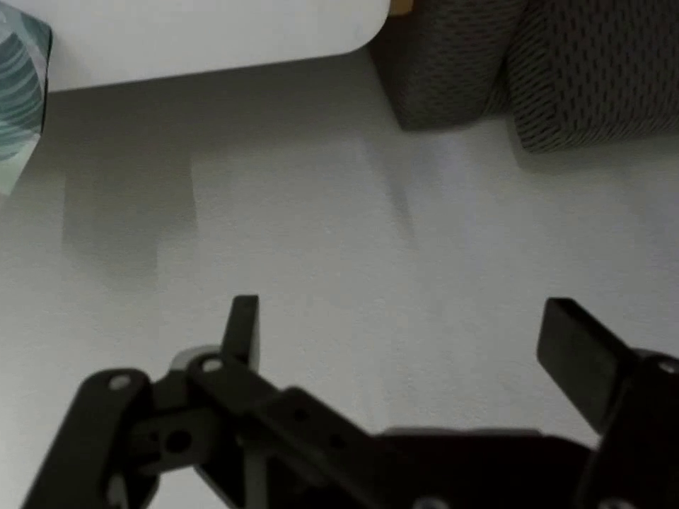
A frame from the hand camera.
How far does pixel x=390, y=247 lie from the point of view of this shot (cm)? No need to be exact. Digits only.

70

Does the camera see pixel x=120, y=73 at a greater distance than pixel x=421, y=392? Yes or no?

no

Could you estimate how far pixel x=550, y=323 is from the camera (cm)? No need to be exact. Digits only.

16

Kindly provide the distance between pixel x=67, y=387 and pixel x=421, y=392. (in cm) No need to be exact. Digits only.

41

